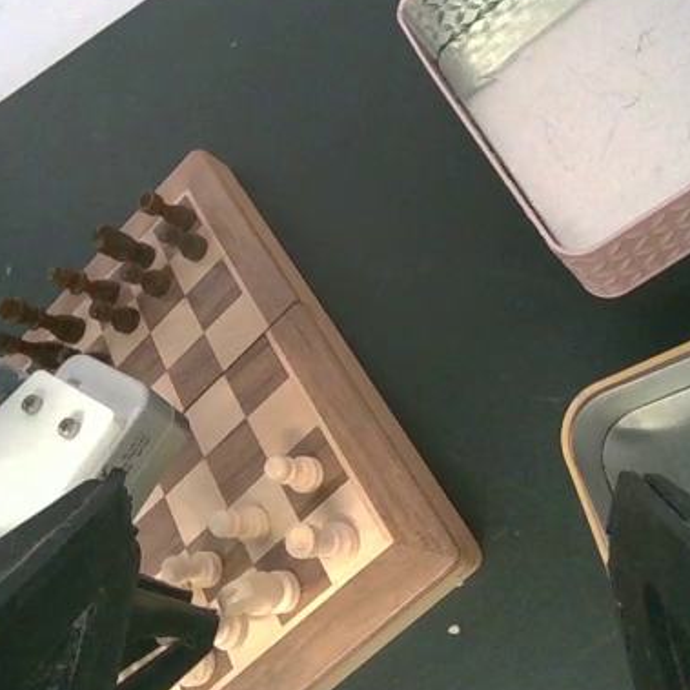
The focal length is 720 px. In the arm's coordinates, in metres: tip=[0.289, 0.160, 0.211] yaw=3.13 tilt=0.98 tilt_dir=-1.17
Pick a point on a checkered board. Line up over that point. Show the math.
Checkered board: pixel (239, 348)
Going straight down, the gripper lands at: (660, 558)
Error right in the image ≈ -0.181 m
Error up in the image ≈ 0.101 m
Image right, in the arm's axes = (cos(yaw), sin(yaw)) = (cos(3.13), sin(3.13)) = (-1.000, 0.012)
Image up, in the arm's axes = (-sin(yaw), cos(yaw)) = (-0.012, -1.000)
Move = error right × image right + error up × image up = -0.181 × (-1.000, 0.012) + 0.101 × (-0.012, -1.000) = (0.180, -0.103) m
New position = tip + move = (0.289, 0.160) + (0.180, -0.103) = (0.469, 0.057) m
Length of the move = √(0.180² + (-0.103)²) = 0.207 m
Lined up before the move (within 0.02 m)? 0.207 ≥ 0.02, so no
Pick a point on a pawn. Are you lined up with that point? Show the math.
Pawn: pixel (299, 476)
Going straight down, the gripper lands at: (660, 558)
Error right in the image ≈ -0.135 m
Error up in the image ≈ 0.034 m
Image right, in the arm's axes = (cos(yaw), sin(yaw)) = (cos(3.13), sin(3.13)) = (-1.000, 0.012)
Image up, in the arm's axes = (-sin(yaw), cos(yaw)) = (-0.012, -1.000)
Move = error right × image right + error up × image up = -0.135 × (-1.000, 0.012) + 0.034 × (-0.012, -1.000) = (0.135, -0.036) m
New position = tip + move = (0.289, 0.160) + (0.135, -0.036) = (0.424, 0.124) m
Length of the move = √(0.135² + (-0.036)²) = 0.140 m
Lined up (within 0.02 m)? 0.140 ≥ 0.02, so no
